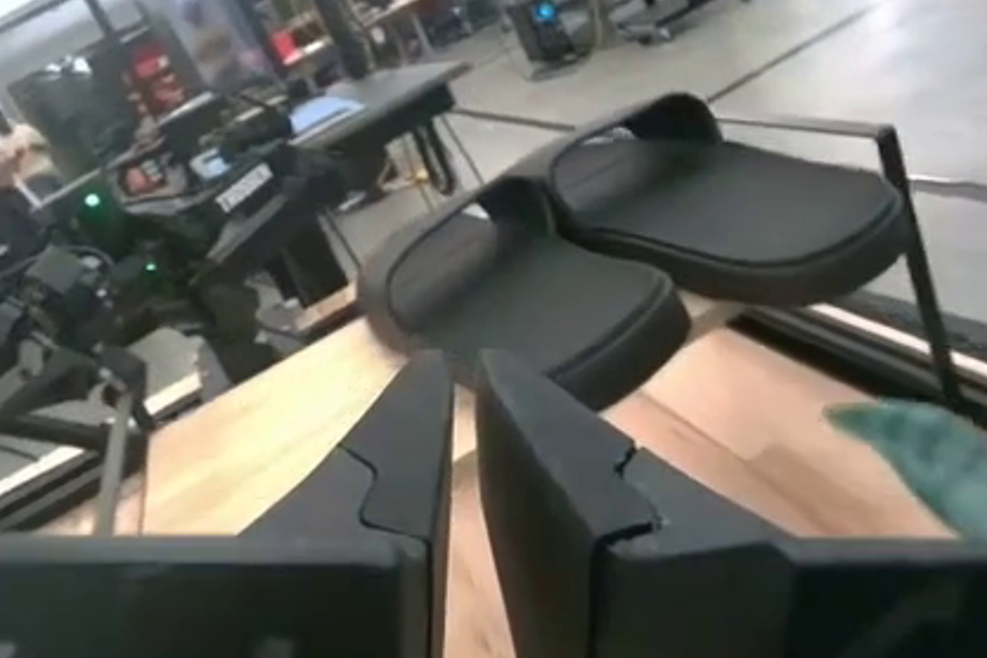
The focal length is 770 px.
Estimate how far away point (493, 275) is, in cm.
40.5
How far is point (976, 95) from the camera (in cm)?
269.8
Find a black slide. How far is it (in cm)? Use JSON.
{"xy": [772, 230], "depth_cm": 33.4}
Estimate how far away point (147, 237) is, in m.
0.748
